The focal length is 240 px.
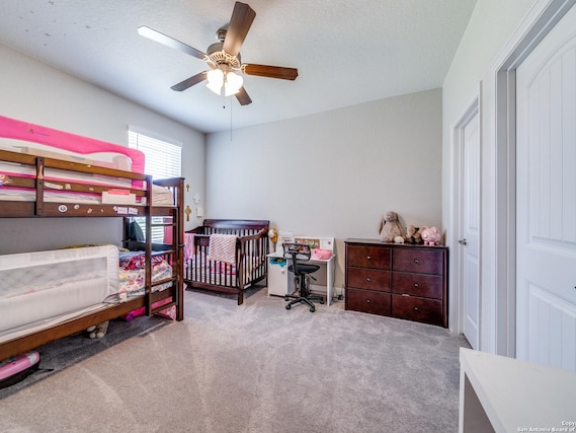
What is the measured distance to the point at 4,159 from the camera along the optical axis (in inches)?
53.5

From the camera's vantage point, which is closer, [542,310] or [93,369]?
[542,310]

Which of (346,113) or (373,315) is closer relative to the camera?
(373,315)

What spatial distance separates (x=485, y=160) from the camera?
5.17ft

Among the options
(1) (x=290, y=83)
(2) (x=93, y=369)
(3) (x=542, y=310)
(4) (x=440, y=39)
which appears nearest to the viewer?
(3) (x=542, y=310)

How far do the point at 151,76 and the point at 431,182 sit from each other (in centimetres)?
344

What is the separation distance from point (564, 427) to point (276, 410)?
135 centimetres

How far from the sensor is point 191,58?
2241 mm

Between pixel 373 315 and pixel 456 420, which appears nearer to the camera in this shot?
pixel 456 420

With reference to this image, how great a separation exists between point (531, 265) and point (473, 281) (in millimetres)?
976

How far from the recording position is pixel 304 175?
11.9 feet

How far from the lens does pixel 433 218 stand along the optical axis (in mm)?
2958

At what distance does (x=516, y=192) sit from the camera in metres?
1.35

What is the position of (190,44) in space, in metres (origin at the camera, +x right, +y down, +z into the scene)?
(-0.87, -1.53, 2.07)

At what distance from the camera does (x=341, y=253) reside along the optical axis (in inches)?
135

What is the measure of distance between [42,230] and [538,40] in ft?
12.7

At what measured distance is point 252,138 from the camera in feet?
13.0

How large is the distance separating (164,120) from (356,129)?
287cm

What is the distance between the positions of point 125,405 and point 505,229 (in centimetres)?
246

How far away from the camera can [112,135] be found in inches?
112

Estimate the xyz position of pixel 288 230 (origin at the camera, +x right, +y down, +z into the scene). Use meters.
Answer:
(-0.01, 0.22, 3.75)

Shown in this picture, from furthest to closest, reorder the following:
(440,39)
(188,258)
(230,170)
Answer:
(230,170) → (188,258) → (440,39)

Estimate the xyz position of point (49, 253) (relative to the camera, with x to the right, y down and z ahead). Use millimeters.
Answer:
(-1703, 259, 1625)
